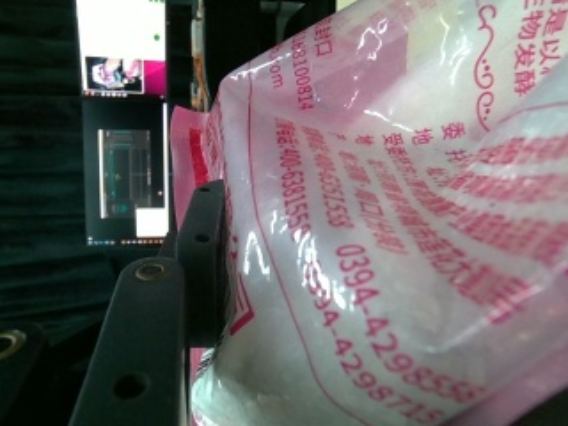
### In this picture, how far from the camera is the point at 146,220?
It's roughly 1.62m from the lens.

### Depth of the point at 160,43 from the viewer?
The camera is 1.57m from the point at 160,43.

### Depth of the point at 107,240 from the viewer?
Close to 1.61m.

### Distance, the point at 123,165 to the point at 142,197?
It comes to 0.16m.

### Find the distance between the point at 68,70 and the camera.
The point at 68,70 sits about 1.66m away.

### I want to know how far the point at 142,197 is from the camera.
1.61m or so.

